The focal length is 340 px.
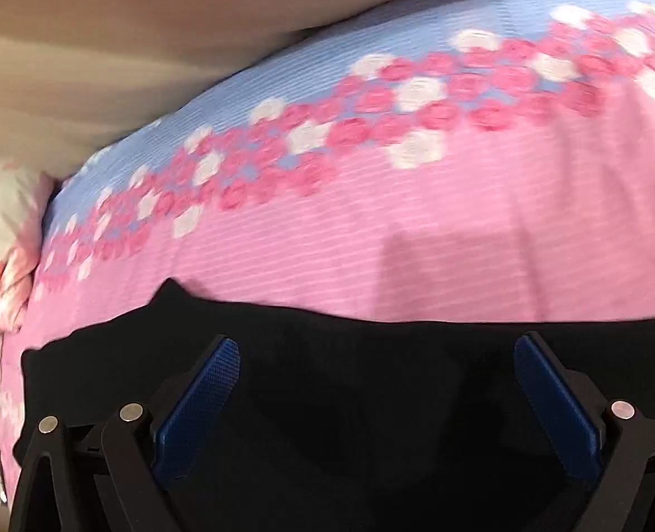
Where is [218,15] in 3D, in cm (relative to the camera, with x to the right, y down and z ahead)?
(-11.1, -22.6, 24.8)

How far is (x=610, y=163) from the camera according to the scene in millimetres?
138

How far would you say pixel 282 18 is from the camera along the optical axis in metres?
0.268

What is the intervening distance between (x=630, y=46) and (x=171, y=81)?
467 millimetres

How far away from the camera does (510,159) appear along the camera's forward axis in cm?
17.0

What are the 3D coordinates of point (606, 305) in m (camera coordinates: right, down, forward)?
(0.125, 0.021, 0.118)

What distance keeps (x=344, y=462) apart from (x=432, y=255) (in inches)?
4.38

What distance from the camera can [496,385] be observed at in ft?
0.413

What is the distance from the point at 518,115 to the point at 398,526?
0.778ft

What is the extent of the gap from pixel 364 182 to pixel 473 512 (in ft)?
0.621

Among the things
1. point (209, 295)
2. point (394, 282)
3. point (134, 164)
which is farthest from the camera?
point (134, 164)

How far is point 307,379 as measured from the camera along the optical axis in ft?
0.546

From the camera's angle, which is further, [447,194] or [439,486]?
[447,194]

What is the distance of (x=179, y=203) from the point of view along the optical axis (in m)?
0.295

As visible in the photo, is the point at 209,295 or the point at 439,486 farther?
the point at 209,295

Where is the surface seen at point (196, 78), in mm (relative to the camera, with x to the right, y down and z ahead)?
(-163, -214, 343)

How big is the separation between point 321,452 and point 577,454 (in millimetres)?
118

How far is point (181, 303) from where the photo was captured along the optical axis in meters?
0.215

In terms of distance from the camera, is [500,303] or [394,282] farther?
[394,282]

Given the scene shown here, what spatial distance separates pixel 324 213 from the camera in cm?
21.3

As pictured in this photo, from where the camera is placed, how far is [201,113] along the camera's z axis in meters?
0.355

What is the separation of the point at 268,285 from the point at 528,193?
0.520 feet

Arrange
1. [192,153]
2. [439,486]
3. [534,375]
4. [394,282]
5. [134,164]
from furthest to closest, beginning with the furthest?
[134,164] → [192,153] → [394,282] → [439,486] → [534,375]
